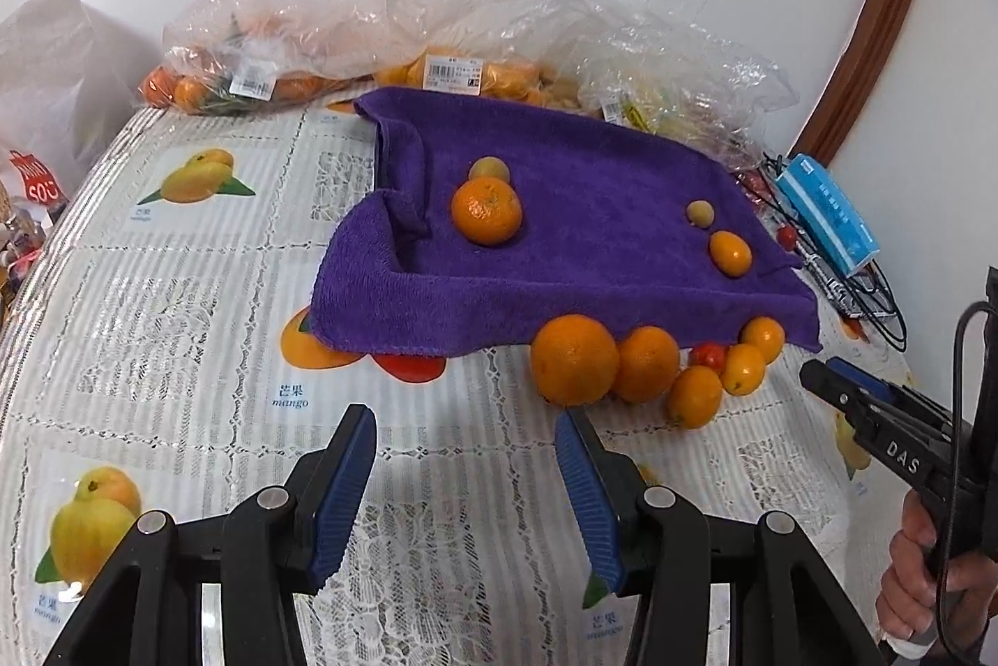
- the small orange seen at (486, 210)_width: 4.0 cm.
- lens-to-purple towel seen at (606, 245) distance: 28.6 cm.
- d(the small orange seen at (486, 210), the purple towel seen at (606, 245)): 10.0 cm.
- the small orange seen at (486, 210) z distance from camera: 23.8 cm.
